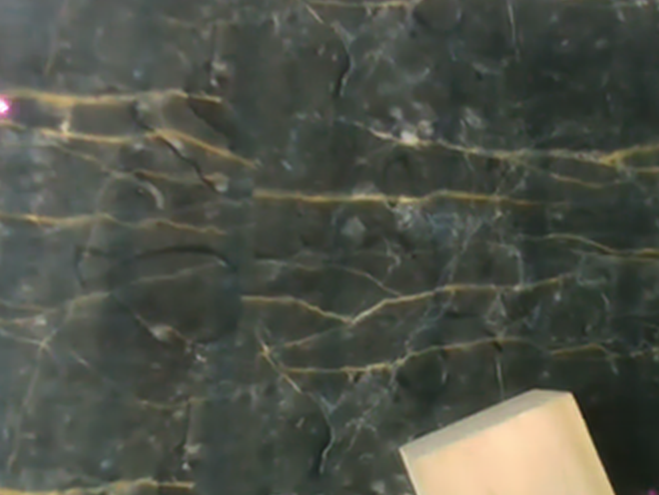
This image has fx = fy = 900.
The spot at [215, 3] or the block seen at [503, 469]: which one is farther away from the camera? The spot at [215, 3] is more distant.
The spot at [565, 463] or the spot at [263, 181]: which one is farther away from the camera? The spot at [263, 181] is more distant.
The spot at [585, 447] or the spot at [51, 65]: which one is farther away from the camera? The spot at [51, 65] is more distant.
